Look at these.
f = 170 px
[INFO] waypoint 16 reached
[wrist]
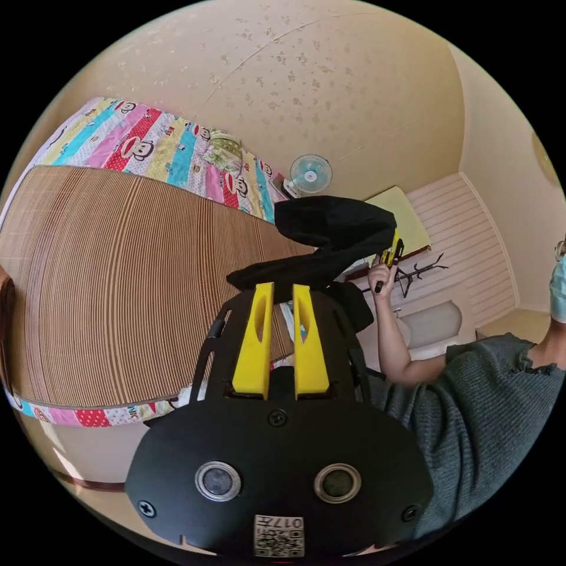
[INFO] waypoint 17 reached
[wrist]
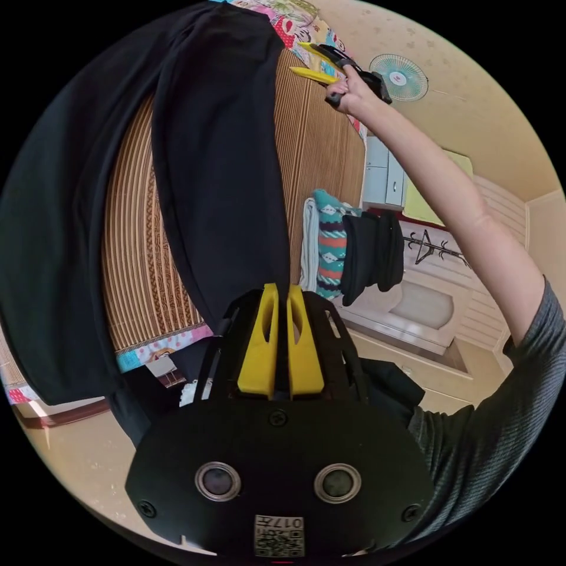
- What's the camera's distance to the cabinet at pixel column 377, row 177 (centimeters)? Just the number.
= 138.5
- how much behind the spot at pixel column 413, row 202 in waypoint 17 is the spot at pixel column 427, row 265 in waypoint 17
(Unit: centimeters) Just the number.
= 36.4
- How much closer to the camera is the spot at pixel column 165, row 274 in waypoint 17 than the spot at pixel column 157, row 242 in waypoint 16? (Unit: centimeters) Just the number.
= 21.9
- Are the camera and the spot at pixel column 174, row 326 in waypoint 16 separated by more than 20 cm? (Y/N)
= Y.
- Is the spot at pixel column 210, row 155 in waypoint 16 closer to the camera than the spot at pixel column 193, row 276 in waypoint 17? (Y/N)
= N.
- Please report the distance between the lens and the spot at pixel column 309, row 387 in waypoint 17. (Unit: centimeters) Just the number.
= 6.1
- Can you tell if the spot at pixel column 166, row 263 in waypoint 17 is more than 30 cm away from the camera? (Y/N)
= N.
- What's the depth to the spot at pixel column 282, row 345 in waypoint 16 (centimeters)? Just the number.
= 77.1
